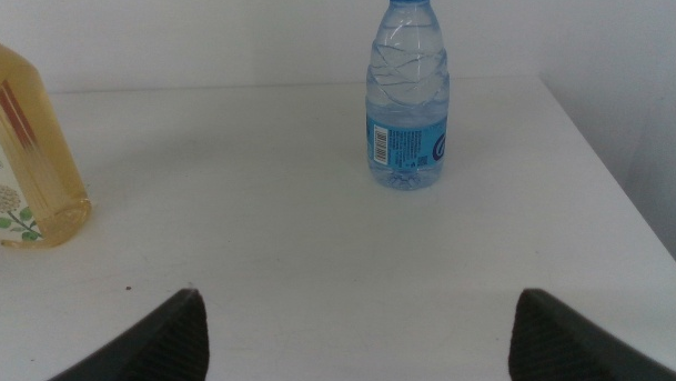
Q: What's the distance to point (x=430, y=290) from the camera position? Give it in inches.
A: I'd estimate 13.1 in.
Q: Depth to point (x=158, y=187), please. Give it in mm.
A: Point (x=158, y=187) sits about 445 mm away.
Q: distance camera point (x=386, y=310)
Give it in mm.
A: Estimated at 321 mm.
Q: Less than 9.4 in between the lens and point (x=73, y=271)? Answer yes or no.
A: no
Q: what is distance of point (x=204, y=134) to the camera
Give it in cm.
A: 52.1 cm, roughly.
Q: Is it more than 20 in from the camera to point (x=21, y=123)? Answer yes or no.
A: no
